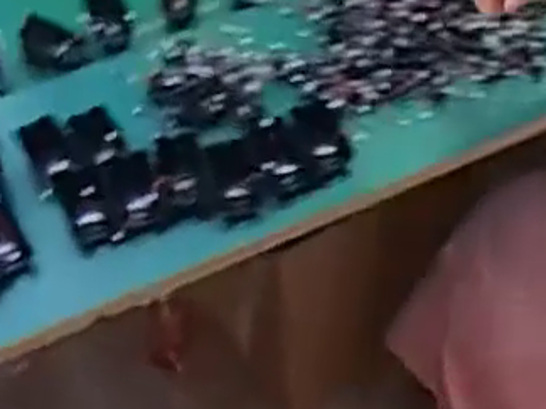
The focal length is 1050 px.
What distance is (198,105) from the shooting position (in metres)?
1.028

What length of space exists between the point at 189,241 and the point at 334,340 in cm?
74.5

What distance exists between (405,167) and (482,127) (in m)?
0.097

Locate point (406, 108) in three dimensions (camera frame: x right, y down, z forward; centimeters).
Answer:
(12.9, -9.2, 103.6)

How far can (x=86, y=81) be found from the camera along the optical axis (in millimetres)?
1051

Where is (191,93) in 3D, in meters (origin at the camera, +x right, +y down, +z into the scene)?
(-0.080, -0.107, 1.028)

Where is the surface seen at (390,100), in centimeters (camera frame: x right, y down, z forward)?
(11.3, -10.1, 104.0)

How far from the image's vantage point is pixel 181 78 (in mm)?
1032

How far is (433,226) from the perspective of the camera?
157.8 cm

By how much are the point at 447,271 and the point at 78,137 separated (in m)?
0.596

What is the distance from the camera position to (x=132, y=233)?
0.915 metres

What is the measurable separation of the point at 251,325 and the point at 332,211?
1.588 ft

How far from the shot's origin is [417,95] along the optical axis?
104.9 centimetres

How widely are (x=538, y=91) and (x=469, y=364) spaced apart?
0.459m

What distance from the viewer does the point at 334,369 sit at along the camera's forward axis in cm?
166.2

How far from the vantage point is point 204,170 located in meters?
0.940

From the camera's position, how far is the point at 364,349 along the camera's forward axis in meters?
1.659

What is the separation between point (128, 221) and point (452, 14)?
0.412m
